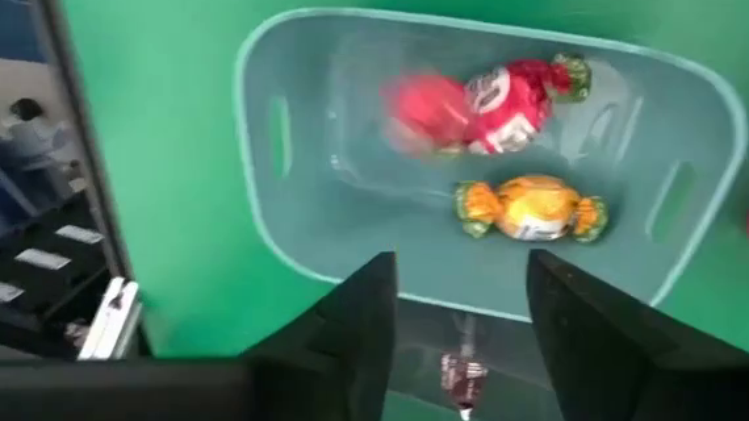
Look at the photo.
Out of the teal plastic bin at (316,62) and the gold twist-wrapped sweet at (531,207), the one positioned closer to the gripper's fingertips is the gold twist-wrapped sweet.
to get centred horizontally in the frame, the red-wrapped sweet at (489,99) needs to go left.
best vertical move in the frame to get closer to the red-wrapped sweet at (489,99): up
